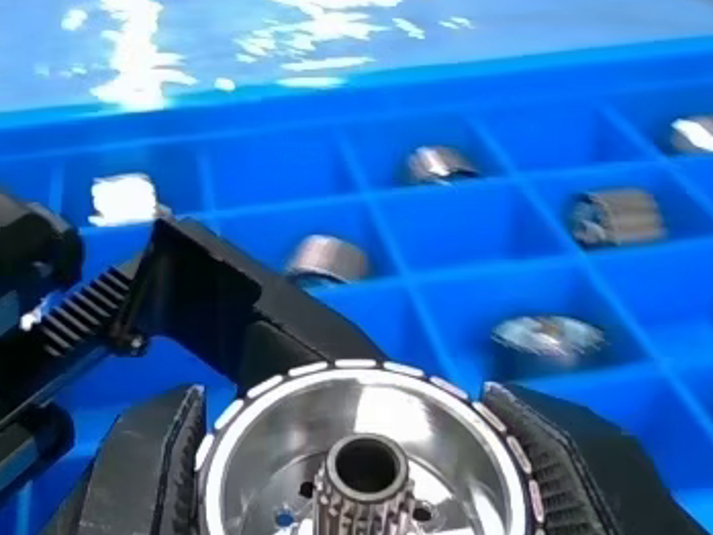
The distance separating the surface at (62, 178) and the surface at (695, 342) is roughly 0.196m.
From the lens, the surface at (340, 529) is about 0.074m away.
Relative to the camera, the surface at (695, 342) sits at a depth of 0.238m.
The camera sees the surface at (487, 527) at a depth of 0.081m.
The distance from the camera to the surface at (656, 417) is 0.196m.
